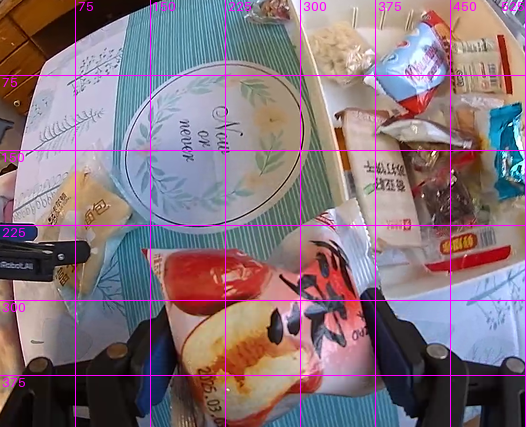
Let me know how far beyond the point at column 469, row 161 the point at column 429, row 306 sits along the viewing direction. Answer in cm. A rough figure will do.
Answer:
The point at column 429, row 306 sits 4 cm further back.
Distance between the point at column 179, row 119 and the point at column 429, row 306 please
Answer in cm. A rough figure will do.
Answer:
I'd say 31 cm.
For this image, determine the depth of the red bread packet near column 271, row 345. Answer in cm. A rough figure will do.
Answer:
That's 8 cm.
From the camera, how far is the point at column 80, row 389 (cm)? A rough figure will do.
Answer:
Estimated at 6 cm.
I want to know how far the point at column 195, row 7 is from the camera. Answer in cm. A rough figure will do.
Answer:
The point at column 195, row 7 sits about 35 cm away.
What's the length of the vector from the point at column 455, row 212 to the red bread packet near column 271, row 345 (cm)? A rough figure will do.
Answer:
Roughly 19 cm.
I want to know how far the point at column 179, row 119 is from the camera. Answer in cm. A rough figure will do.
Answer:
30 cm or so.
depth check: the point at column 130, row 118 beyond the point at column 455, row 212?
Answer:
Yes.
